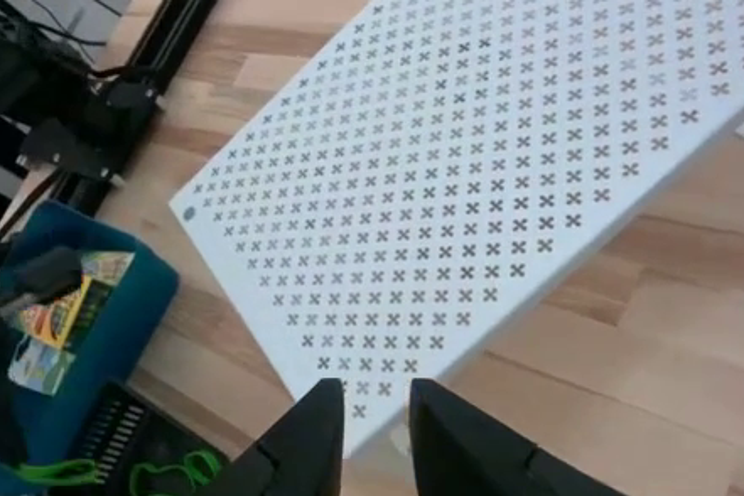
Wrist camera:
in gripper-cam coordinates, is the black basket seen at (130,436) an up move or a down move?
=> down
Relative to the gripper, how far over to the left or right is the black basket? Roughly is fine.
=> 0.18 m to the left
Still short of the black basket after the jaws advance 0.6 m straight ahead? Reply YES or NO.
=> NO
